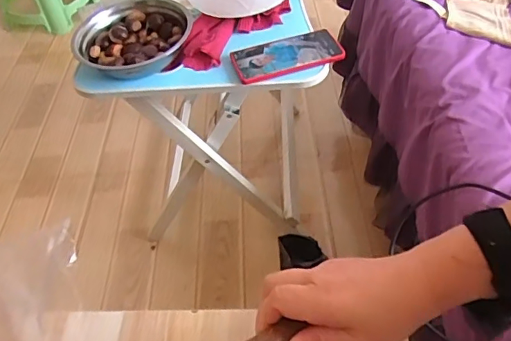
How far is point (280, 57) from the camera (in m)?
0.761
